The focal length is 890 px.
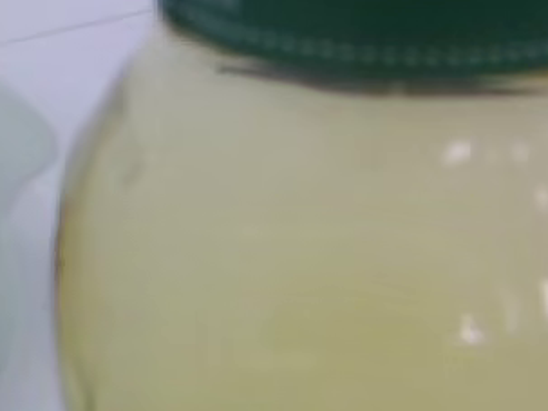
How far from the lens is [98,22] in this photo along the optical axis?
378 mm

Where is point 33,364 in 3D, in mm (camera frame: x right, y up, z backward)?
(-61, -41, -234)

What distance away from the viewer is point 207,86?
354mm

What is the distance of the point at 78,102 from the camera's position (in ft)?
1.085

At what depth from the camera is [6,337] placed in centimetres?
24.0

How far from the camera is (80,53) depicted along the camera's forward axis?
0.358 m

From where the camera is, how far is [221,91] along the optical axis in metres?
0.352

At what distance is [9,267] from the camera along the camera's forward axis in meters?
0.253

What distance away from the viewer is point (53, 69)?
0.348m

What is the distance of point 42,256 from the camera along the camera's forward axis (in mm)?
270
